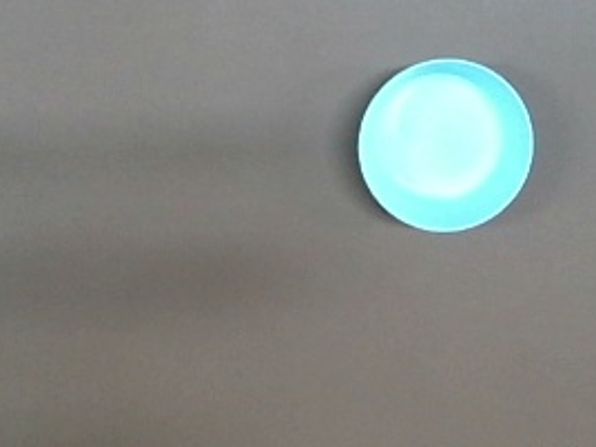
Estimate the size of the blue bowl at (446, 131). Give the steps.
True size ≈ 12.0 cm
Edges: (360, 146), (532, 146)
Size in the image = 532 - 360 = 172 px
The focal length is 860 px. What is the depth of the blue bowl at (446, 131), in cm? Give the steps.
Depth = focal length * true size / size in the image = 860 * 12.0 / 172 = 60.0 cm
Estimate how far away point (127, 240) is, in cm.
64.1
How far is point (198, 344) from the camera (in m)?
0.655
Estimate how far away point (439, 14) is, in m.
0.612
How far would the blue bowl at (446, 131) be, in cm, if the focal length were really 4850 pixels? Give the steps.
Depth = focal length * true size / size in the image = 4850 * 12.0 / 172 = 338.4 cm
